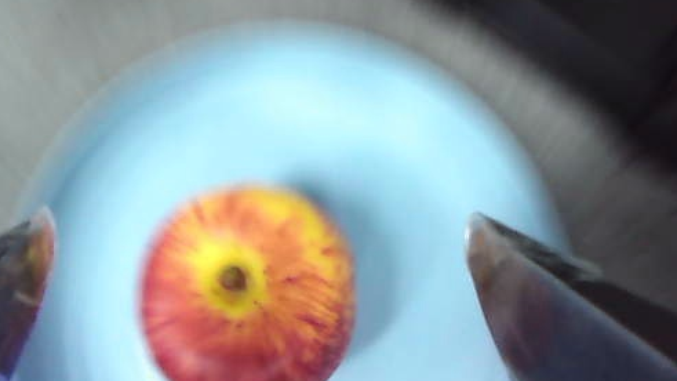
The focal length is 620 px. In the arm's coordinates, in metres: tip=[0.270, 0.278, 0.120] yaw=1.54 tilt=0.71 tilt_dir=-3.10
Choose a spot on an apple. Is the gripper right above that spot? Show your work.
Apple: pixel (246, 294)
Where the gripper would land: (270, 254)
Offset right in the image ≈ -0.007 m
Offset up in the image ≈ -0.010 m
Image right, in the arm's axes = (cos(yaw), sin(yaw)) = (cos(1.54), sin(1.54)) = (0.031, 1.000)
Image up, in the arm's axes = (-sin(yaw), cos(yaw)) = (-1.000, 0.031)
Move = offset right × image right + offset up × image up = -0.007 × (0.031, 1.000) + (-0.010) × (-1.000, 0.031) = (0.010, -0.007) m
Goal = tip + move = (0.270, 0.278) + (0.010, -0.007) = (0.280, 0.271) m
Distance to move = √(0.010² + (-0.007)²) = 0.012 m
Lined up (within 0.02 m)? 0.012 < 0.02, so yes
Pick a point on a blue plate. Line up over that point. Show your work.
Blue plate: pixel (390, 170)
Where the gripper would land: (270, 254)
Offset right in the image ≈ 0.046 m
Offset up in the image ≈ 0.040 m
Image right, in the arm's axes = (cos(yaw), sin(yaw)) = (cos(1.54), sin(1.54)) = (0.031, 1.000)
Image up, in the arm's axes = (-sin(yaw), cos(yaw)) = (-1.000, 0.031)
Move = offset right × image right + offset up × image up = 0.046 × (0.031, 1.000) + 0.040 × (-1.000, 0.031) = (-0.039, 0.047) m
Goal = tip + move = (0.270, 0.278) + (-0.039, 0.047) = (0.231, 0.325) m
Distance to move = √((-0.039)² + 0.047²) = 0.061 m
Lined up already (within 0.02 m)? 0.061 ≥ 0.02, so no
